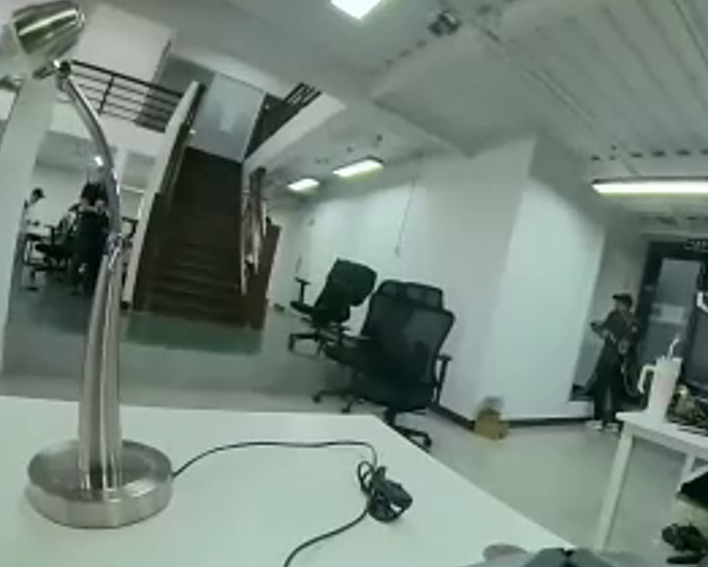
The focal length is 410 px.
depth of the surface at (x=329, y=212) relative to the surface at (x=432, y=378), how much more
~4.04 m

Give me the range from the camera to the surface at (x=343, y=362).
~3.30 m

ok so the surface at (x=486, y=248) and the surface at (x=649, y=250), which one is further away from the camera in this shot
the surface at (x=649, y=250)

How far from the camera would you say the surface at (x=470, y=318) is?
~3.70 m

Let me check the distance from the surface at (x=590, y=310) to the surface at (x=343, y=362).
~2.77 m

